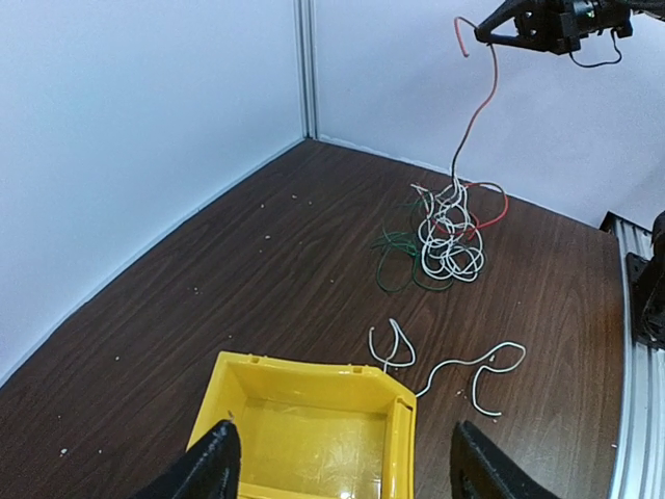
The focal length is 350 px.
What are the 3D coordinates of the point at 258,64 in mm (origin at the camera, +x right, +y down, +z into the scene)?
(-165, -388, 610)

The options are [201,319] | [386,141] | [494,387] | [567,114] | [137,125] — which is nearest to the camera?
[494,387]

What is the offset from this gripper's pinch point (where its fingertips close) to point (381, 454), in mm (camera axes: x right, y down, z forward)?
(37, 130, 200)

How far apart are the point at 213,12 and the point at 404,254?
1.693 feet

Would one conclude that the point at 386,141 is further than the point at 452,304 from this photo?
Yes

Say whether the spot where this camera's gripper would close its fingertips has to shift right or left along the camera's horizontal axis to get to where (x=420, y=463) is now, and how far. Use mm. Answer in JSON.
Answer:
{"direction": "right", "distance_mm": 73}

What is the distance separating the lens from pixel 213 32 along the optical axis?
0.49 meters

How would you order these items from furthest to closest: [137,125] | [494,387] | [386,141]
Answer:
1. [386,141]
2. [137,125]
3. [494,387]

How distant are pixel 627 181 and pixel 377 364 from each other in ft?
1.92

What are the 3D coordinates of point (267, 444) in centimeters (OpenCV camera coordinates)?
(-7.1, 17.7, 30.0)

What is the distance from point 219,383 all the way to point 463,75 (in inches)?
24.98

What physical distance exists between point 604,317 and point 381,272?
0.33 metres

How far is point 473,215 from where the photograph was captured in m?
0.56

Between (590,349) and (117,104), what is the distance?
2.382 ft

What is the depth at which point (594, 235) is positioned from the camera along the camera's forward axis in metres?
0.52

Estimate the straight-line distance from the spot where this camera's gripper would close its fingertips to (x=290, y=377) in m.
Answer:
0.21

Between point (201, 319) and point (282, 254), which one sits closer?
point (201, 319)

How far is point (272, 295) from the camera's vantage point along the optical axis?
0.44 metres

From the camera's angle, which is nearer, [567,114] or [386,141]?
[567,114]

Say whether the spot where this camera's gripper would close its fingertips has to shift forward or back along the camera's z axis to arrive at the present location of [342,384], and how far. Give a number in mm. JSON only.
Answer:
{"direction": "forward", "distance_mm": 193}

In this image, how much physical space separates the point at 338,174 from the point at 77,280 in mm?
499

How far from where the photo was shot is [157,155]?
0.50 metres

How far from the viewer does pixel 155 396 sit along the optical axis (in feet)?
1.09

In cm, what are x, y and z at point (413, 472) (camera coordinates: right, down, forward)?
(6.0, 17.7, 25.2)

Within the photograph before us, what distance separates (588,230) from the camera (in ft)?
1.74

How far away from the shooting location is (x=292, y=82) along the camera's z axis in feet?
2.35

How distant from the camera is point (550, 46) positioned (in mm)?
281
